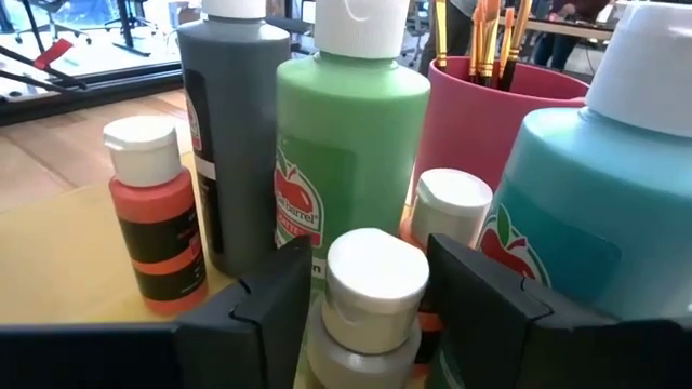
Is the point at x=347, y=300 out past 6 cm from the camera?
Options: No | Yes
Yes
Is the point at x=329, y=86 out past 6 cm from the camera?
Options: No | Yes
Yes
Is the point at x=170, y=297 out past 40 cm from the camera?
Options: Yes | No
No
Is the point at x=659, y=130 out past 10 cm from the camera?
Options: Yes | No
No
